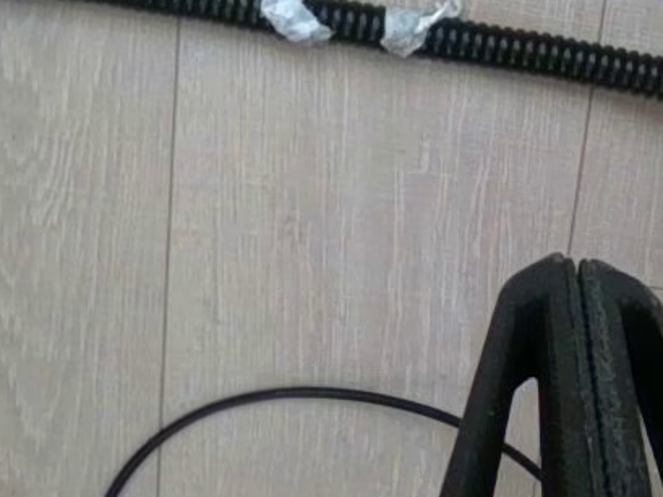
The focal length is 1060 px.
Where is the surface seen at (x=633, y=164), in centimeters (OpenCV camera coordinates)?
(15.3, -4.3, 53.1)

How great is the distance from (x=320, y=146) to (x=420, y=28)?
0.271 feet

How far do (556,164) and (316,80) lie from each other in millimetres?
127

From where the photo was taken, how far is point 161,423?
58.9 cm

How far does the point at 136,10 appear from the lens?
21.30 inches

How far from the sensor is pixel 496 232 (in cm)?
54.6

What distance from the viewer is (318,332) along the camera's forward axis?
0.568m

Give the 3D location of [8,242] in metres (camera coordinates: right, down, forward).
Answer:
(-0.164, -0.002, 0.575)

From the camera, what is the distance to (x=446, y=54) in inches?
20.09

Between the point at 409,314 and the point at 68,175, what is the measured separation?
0.186 m

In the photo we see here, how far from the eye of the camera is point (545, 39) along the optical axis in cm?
50.6

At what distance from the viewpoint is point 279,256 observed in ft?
1.842

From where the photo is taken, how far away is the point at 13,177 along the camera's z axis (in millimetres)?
567

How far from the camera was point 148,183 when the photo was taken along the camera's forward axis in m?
0.560

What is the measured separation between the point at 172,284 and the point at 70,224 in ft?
0.193

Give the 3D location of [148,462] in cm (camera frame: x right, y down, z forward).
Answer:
(-10.0, 11.9, 59.6)
